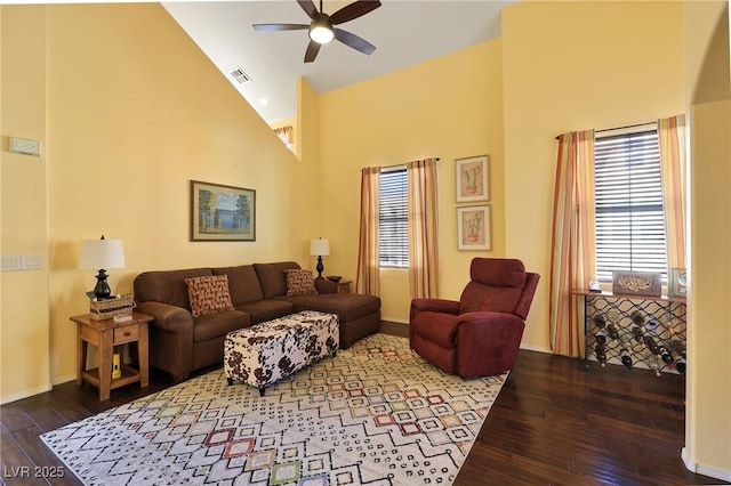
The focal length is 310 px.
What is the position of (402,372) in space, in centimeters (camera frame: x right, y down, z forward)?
(36, 125, 303)

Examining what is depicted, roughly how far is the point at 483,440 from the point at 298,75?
560 cm

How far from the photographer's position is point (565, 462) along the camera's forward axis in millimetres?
1778

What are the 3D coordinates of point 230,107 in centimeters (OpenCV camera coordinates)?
(-187, -187, 434)

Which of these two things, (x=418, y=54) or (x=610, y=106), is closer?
(x=610, y=106)

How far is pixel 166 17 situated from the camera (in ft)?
11.9

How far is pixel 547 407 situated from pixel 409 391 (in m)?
1.04

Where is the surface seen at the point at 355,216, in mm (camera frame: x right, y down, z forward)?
(-167, -462, 5387)

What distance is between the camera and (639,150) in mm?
3131

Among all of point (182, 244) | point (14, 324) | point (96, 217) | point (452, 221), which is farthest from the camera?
point (452, 221)

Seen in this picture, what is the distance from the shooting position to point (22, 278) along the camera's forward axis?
2.57 metres

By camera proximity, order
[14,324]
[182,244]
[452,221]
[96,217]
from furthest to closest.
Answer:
[452,221] → [182,244] → [96,217] → [14,324]

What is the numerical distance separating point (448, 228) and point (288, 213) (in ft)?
8.59

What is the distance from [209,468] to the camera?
5.74 feet

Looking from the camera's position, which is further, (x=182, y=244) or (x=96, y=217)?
(x=182, y=244)

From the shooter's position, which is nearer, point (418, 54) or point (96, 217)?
point (96, 217)

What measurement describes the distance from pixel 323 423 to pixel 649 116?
159 inches

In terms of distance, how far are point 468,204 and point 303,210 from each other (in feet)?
9.14

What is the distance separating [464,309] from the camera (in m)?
3.48

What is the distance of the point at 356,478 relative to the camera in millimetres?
1662

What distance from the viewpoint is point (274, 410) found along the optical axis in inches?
92.8

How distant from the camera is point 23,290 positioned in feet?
8.45

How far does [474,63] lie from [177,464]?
17.1 feet
